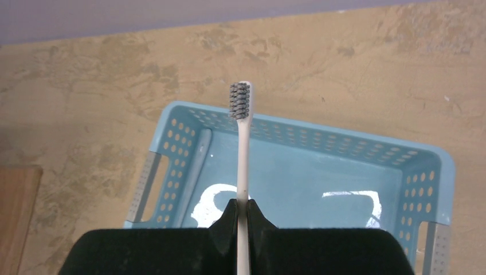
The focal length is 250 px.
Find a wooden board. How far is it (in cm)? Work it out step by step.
Position in the image: (19, 177)
Edges: (21, 166), (21, 258)
Span in pixels = 258 - 166 = 92 px
True span ~ 14.8 cm
Depth = focal length * true span / span in pixels = 250 * 14.8 / 92 = 40.2 cm
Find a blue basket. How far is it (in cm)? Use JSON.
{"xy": [338, 177], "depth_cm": 30.7}
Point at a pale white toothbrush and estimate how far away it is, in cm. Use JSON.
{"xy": [242, 91], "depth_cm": 13.8}
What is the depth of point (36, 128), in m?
0.451
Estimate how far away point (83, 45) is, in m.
0.475
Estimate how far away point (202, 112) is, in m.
0.294
